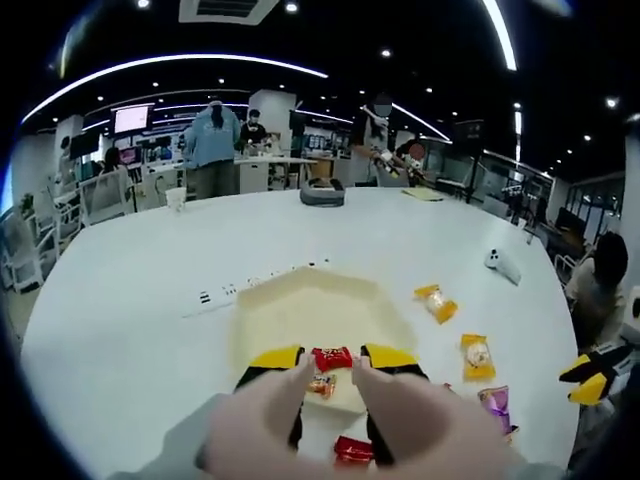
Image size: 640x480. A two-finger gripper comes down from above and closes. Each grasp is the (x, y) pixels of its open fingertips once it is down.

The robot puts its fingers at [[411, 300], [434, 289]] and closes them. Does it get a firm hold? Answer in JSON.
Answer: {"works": true}

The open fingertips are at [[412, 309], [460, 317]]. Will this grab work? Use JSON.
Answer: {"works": false, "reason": "slips"}

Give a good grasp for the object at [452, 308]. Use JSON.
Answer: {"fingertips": [[410, 294], [457, 311]]}

